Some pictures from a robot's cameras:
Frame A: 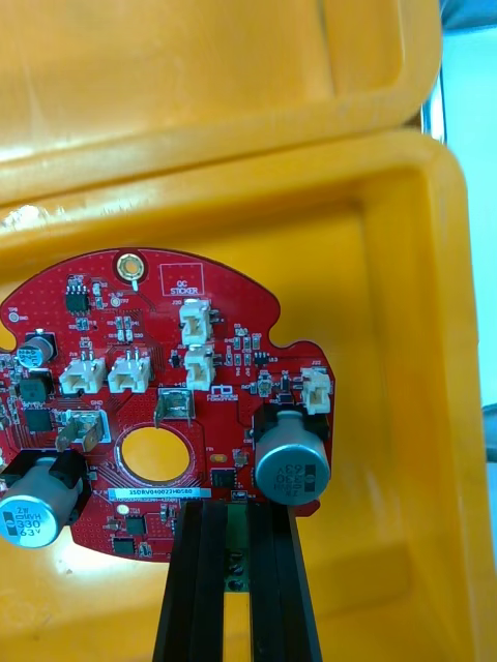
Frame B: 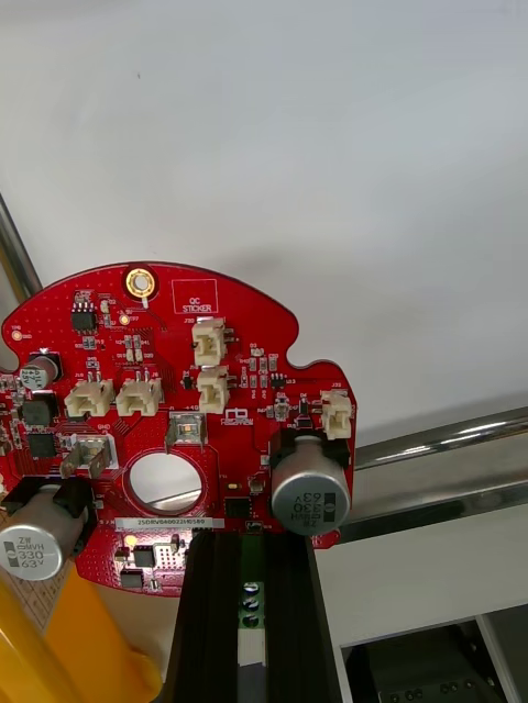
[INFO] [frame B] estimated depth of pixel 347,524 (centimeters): 18.0
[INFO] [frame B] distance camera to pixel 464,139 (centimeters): 15.5
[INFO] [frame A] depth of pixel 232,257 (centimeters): 22.4
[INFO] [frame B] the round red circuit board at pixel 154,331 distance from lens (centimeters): 9.5
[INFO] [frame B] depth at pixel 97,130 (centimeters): 14.7
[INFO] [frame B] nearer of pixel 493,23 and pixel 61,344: pixel 61,344
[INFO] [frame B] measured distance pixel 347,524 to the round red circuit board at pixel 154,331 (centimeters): 13.1
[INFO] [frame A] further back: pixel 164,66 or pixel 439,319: pixel 164,66
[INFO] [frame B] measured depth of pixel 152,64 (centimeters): 14.1
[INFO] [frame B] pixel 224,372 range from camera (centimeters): 9.7
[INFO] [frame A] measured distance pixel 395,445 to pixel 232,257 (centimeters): 15.3
